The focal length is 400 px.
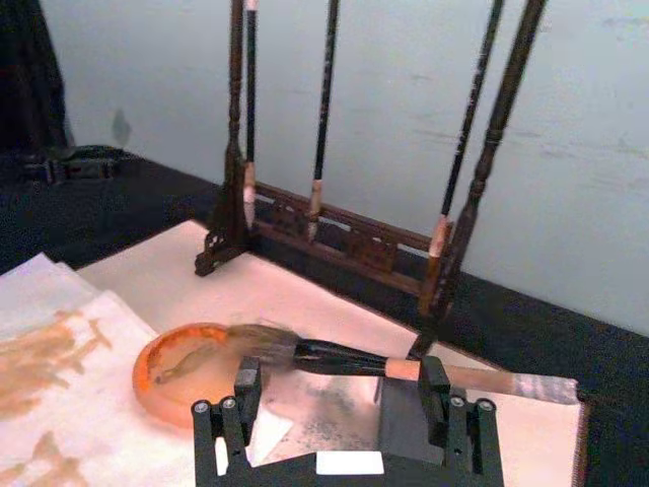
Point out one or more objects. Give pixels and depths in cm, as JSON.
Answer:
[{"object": "dark grey rectangular block", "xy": [401, 406], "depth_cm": 26.6}]

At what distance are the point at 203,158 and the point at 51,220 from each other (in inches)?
10.49

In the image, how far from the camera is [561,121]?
40.2 centimetres

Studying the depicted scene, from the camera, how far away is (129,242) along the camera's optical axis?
50.8 centimetres

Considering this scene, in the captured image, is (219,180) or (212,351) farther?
(219,180)

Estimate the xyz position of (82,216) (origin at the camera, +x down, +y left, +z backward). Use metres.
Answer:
(-0.039, 0.340, -0.563)

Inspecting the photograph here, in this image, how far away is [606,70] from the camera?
1.210 ft

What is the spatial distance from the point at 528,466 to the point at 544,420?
49mm

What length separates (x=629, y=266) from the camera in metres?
0.418

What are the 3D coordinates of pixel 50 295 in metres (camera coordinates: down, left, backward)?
(0.052, 0.272, -0.396)

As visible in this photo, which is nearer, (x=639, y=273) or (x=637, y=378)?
(x=637, y=378)

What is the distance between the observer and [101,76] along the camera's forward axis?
2.594ft

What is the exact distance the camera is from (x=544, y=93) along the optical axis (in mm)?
402

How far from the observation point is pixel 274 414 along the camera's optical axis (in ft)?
1.005

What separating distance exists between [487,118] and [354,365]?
31.4 centimetres

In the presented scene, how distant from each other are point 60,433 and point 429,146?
45.5cm

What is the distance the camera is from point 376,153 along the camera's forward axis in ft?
1.738

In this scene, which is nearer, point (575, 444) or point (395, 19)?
point (575, 444)
